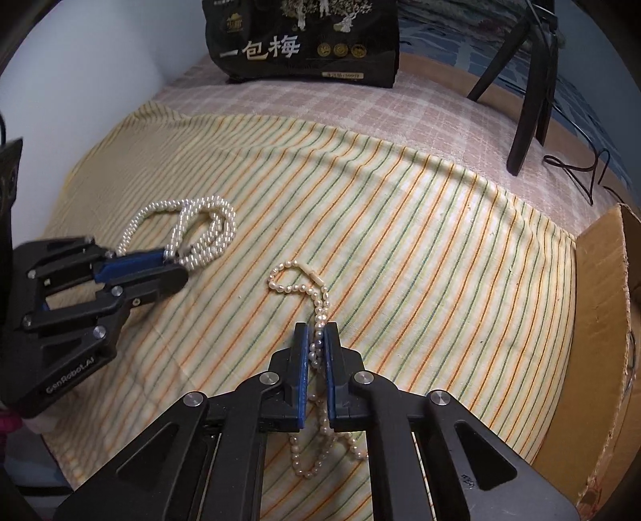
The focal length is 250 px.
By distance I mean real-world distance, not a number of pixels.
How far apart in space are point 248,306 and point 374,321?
6.8 cm

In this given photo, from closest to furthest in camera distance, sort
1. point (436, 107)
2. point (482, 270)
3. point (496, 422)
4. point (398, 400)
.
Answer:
point (398, 400), point (496, 422), point (482, 270), point (436, 107)

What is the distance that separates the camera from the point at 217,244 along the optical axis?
0.149m

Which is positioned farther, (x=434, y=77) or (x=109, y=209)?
(x=434, y=77)

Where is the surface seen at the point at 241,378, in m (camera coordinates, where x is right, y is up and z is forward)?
(-0.039, -0.059, 0.116)

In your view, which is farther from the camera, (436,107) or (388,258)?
(436,107)

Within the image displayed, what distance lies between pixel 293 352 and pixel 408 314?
0.206 ft

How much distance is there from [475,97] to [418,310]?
0.273 metres

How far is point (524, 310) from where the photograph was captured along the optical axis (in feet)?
0.354

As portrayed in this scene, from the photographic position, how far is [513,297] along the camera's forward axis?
112 millimetres

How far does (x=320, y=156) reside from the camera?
0.165m

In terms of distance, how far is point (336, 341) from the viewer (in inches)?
4.06

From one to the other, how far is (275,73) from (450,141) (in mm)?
216

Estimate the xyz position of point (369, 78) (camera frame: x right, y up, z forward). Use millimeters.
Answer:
(60, 205, 207)

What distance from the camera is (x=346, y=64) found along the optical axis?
198mm

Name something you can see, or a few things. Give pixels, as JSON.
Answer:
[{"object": "thinner cream pearl strand", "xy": [297, 281]}, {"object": "necklace", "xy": [200, 225]}]

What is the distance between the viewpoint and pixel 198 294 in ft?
0.453

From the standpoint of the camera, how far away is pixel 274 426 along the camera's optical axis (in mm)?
65
